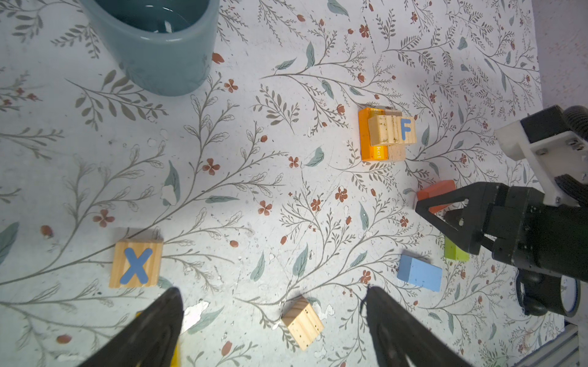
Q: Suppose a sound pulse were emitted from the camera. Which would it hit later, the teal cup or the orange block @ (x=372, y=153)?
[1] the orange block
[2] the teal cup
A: [1]
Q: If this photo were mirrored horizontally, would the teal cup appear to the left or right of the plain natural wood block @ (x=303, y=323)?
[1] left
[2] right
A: [2]
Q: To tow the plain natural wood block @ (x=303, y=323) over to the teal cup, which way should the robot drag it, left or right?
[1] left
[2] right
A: [1]
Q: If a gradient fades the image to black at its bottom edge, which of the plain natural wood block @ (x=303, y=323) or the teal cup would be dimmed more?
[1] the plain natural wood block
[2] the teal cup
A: [1]
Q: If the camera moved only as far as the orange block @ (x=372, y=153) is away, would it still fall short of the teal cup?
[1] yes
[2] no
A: [2]
